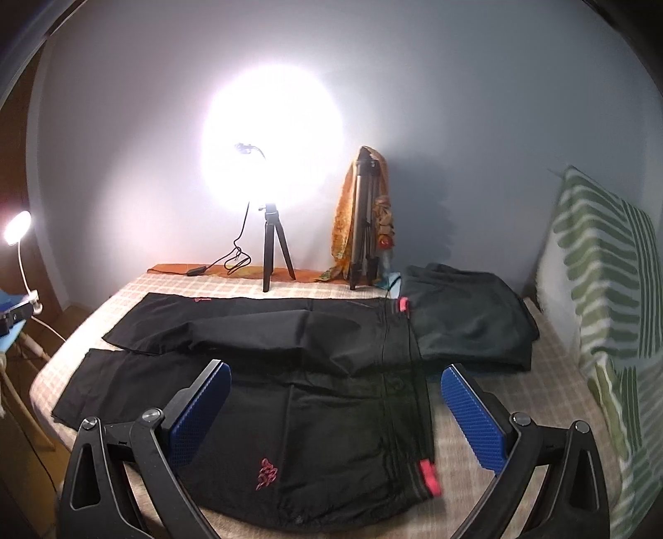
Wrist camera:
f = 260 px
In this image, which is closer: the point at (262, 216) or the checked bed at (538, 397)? The checked bed at (538, 397)
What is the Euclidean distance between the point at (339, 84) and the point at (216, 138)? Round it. 12in
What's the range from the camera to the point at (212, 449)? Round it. 9in
